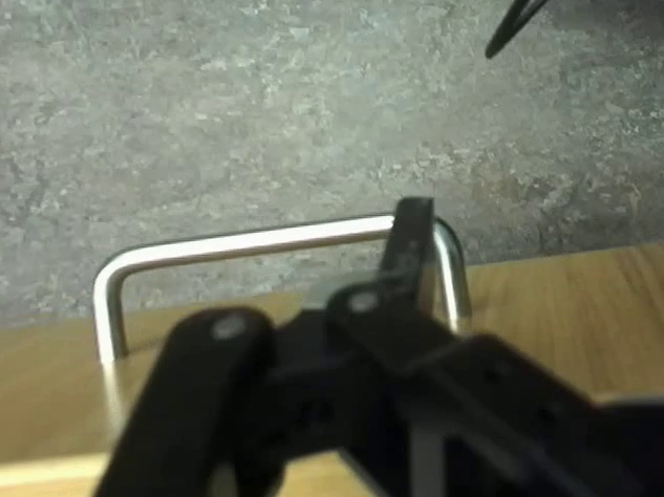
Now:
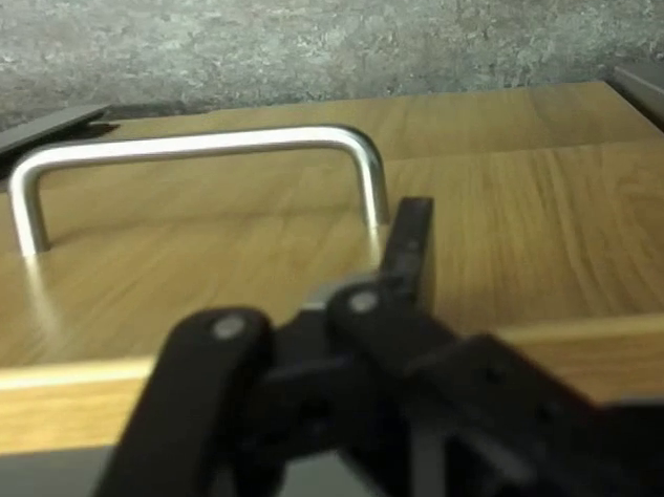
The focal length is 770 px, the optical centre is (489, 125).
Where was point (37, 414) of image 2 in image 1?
out of view
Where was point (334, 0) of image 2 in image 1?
hidden
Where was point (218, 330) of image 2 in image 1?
on the gripper
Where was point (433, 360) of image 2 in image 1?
on the gripper
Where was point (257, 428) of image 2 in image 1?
on the gripper
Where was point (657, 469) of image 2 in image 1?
on the gripper
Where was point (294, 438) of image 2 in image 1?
on the gripper
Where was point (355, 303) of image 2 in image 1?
on the gripper
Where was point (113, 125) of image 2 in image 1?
hidden
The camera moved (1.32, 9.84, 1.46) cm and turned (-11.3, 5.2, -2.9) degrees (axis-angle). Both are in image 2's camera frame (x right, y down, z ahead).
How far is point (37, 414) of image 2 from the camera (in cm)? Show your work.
In image 1: out of view, so can't triangulate
Depth ≈ 15.1 cm
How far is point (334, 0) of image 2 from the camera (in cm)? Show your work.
In image 1: hidden, so can't triangulate
Depth ≈ 97.5 cm
